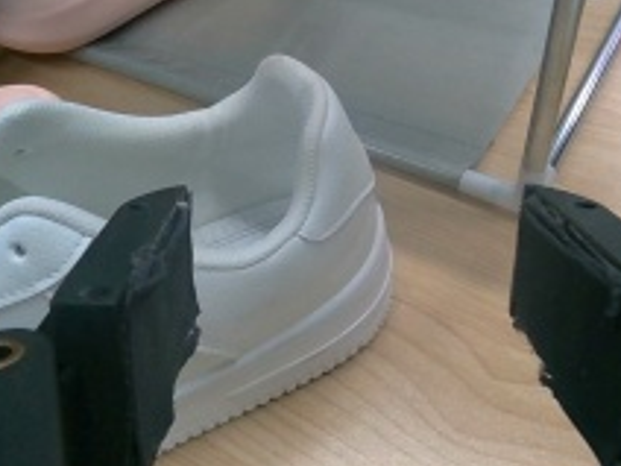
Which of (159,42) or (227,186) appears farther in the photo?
(159,42)

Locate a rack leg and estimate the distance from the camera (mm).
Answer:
[566,7], 204 mm

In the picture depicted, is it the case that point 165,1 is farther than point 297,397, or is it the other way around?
point 165,1

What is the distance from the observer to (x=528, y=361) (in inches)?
9.30

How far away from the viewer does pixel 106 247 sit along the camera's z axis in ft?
0.273

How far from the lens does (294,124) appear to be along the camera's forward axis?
211 millimetres

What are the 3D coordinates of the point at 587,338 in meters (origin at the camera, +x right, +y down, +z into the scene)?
(0.035, 0.013, 0.082)

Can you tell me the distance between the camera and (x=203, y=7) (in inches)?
16.71

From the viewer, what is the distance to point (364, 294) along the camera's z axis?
0.225 metres

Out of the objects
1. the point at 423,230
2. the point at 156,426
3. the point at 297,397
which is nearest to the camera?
the point at 156,426

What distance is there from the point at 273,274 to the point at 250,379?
0.145 feet

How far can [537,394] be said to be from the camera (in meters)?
0.228

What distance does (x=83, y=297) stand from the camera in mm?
72

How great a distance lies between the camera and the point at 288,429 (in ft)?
0.750

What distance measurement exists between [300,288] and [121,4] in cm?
28.2

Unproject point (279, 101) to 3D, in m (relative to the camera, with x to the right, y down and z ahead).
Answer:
(-0.010, -0.045, 0.213)

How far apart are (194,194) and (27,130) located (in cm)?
7.0

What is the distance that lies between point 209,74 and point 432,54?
13.0cm
